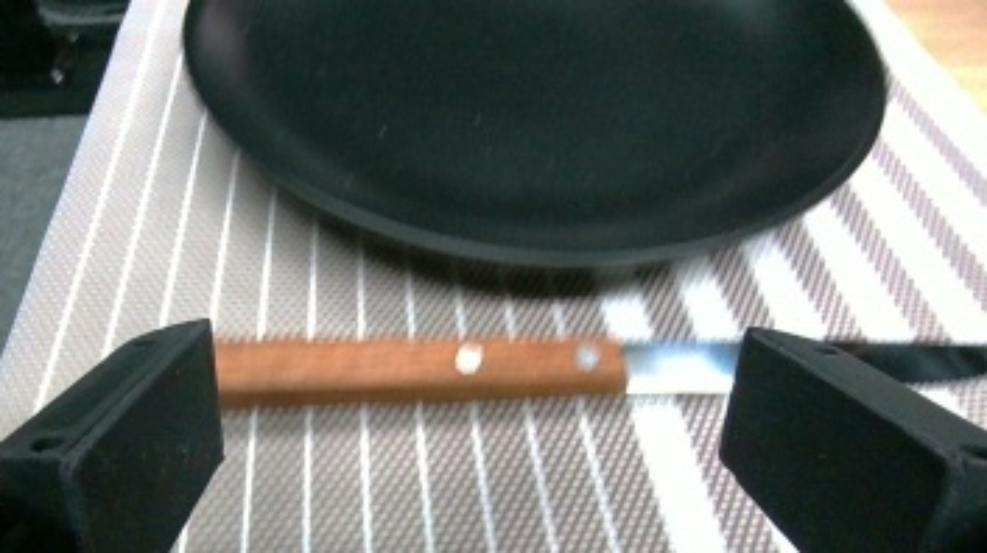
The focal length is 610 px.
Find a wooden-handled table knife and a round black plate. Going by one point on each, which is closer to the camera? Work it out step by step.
Wooden-handled table knife: pixel (440, 370), depth ≈ 13.6 cm
Round black plate: pixel (552, 113), depth ≈ 19.5 cm
Depths: 13.6 < 19.5
Closer: wooden-handled table knife
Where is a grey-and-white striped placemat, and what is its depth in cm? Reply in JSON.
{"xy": [451, 546], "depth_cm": 12.6}
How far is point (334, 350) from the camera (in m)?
0.14
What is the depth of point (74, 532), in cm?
6.2
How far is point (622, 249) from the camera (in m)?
0.14
